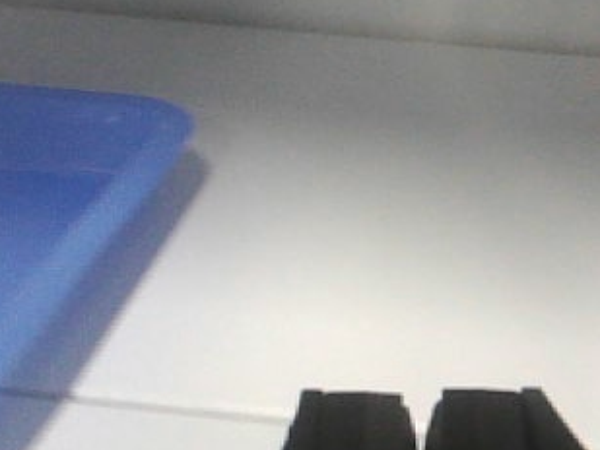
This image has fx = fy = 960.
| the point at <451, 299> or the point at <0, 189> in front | the point at <451, 299> |
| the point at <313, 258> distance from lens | 33.0 centimetres |
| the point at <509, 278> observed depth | 31.8 centimetres |
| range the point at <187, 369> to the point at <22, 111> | 17.1 centimetres |
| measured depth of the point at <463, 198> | 36.5 centimetres |
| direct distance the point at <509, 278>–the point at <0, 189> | 19.0 centimetres |
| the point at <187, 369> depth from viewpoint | 28.2 centimetres |
